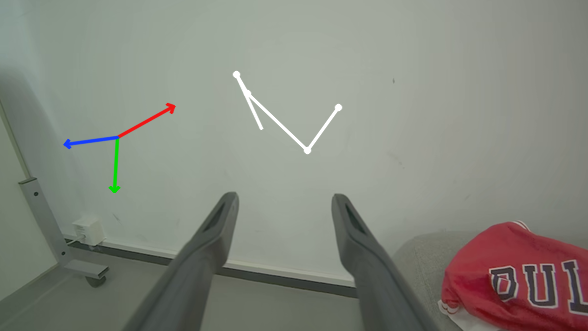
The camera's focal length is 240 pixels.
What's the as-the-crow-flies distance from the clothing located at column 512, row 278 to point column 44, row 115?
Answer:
48.0 inches
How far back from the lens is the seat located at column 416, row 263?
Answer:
15.0 inches
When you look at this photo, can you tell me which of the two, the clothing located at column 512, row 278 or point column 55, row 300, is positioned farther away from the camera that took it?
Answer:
point column 55, row 300
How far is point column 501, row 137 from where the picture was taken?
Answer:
18.9 inches
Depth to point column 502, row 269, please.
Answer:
10.0 inches
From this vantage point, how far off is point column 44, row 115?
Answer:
29.5 inches
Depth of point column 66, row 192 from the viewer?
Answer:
33.3 inches
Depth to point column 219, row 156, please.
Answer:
25.4 inches
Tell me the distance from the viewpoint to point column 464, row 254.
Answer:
11.8 inches
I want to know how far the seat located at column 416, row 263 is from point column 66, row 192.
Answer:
46.1 inches
